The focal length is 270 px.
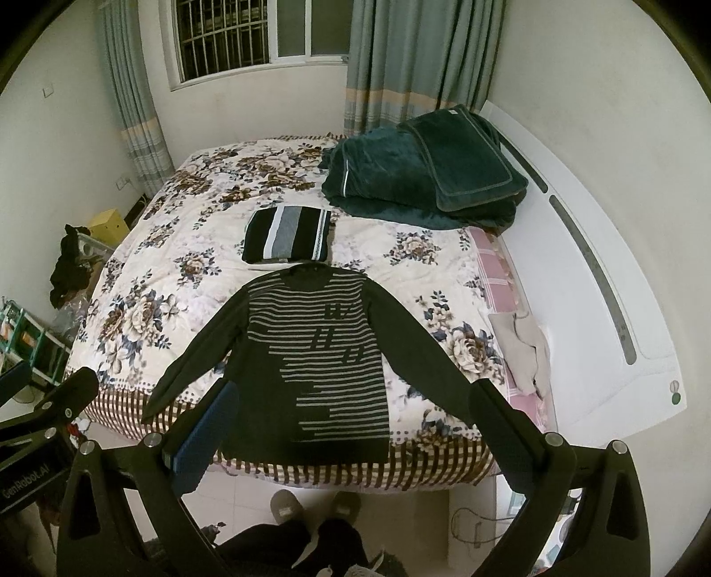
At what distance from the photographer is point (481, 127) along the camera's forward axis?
148.5cm

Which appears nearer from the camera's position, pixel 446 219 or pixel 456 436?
pixel 456 436

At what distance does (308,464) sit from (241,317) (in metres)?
0.61

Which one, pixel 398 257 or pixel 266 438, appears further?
pixel 398 257

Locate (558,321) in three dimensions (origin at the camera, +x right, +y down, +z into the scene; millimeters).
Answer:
(980, 84, 1026)

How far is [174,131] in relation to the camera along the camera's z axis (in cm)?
217.3

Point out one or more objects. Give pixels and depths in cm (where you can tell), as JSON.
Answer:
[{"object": "white headboard", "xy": [590, 284]}, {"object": "beige cloth", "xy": [524, 351], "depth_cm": 101.4}]

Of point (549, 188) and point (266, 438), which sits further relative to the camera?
point (549, 188)

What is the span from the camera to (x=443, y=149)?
136.8cm

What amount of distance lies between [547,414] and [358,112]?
2594mm

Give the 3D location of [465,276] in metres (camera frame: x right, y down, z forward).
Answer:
(0.564, -0.133, 1.273)

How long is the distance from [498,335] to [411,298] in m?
0.43

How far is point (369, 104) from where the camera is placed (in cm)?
198.3

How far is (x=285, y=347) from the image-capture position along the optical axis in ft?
3.29

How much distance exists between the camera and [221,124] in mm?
2173

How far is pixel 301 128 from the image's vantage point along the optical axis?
2.25m

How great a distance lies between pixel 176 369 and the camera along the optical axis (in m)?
0.90

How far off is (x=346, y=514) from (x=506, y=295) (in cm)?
141.4
